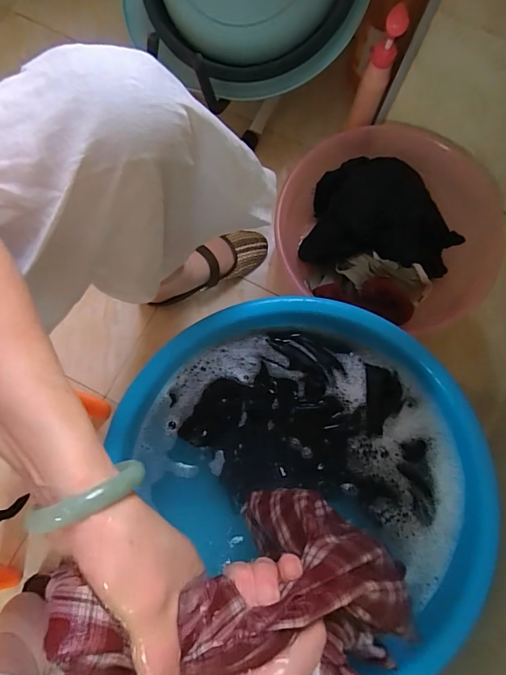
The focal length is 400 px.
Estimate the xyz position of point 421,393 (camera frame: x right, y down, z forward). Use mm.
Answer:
(233, 78, 564)

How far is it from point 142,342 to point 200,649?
1.812 ft

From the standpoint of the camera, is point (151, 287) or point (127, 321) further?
point (127, 321)

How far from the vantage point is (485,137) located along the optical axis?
653mm

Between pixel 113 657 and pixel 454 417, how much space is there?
1.628ft

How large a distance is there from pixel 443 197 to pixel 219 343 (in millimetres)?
471

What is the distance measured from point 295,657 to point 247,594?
43 mm

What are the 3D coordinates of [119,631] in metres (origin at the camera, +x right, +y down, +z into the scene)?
(-0.068, 0.149, 0.208)

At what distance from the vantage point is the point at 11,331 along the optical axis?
0.23 m

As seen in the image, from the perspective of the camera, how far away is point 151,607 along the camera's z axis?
211 mm

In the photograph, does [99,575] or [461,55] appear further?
[461,55]

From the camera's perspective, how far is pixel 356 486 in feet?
1.82

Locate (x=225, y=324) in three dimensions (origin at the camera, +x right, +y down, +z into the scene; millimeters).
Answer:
(-38, -19, 556)

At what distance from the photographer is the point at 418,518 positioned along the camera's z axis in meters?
0.54

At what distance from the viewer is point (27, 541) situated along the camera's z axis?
0.66 m

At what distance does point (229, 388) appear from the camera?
57.2 cm

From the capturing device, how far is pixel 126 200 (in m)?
0.29

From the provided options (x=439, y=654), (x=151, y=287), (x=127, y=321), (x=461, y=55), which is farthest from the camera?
(x=127, y=321)

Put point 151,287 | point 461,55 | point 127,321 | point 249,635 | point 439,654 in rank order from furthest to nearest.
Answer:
1. point 127,321
2. point 461,55
3. point 439,654
4. point 151,287
5. point 249,635

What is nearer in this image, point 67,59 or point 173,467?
point 67,59

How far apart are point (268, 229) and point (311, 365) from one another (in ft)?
0.97

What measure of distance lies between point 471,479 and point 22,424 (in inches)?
22.11

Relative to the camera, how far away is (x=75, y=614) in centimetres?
20.5
